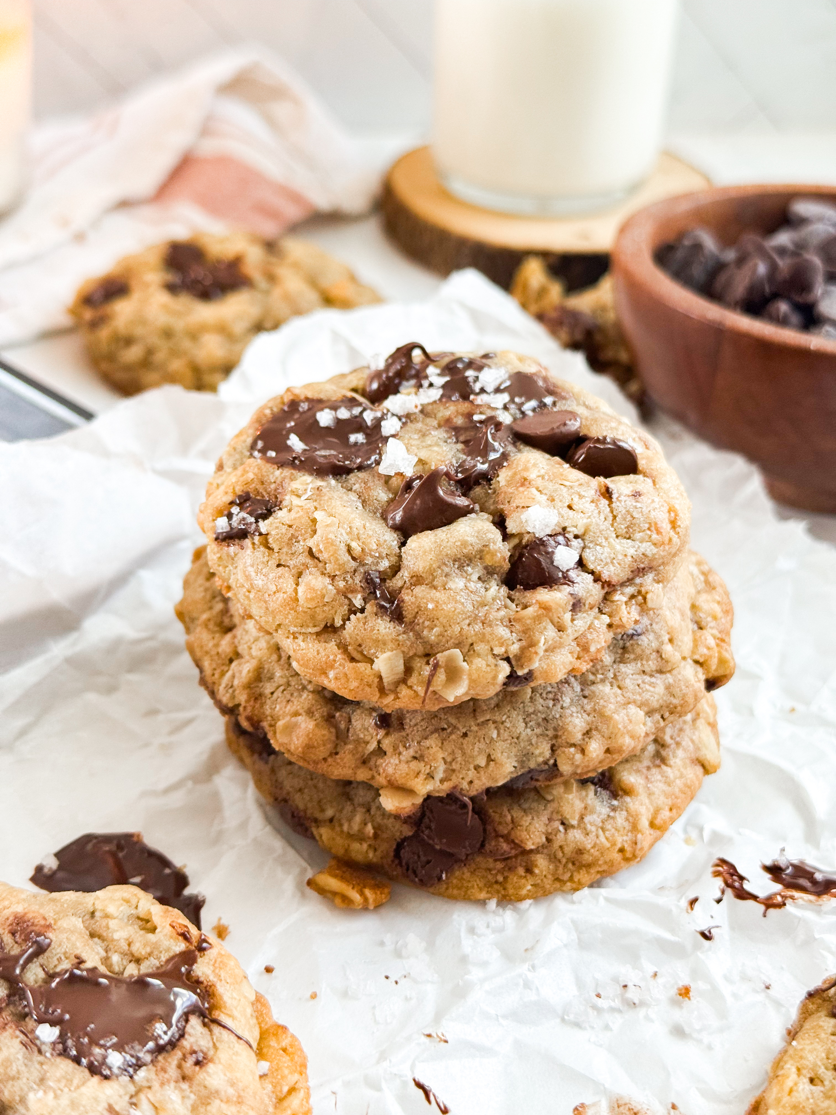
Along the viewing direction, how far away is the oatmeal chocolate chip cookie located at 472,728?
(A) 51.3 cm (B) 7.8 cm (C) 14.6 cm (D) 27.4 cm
(D) 27.4 cm

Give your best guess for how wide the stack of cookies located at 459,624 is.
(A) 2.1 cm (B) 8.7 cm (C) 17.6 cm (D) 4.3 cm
(B) 8.7 cm

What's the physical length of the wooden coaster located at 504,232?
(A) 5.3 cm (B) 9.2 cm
(B) 9.2 cm

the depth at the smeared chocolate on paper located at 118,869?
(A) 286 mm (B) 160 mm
(A) 286 mm

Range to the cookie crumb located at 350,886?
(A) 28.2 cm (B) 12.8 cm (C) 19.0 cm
(A) 28.2 cm

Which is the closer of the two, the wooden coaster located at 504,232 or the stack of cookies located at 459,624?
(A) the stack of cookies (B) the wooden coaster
(A) the stack of cookies

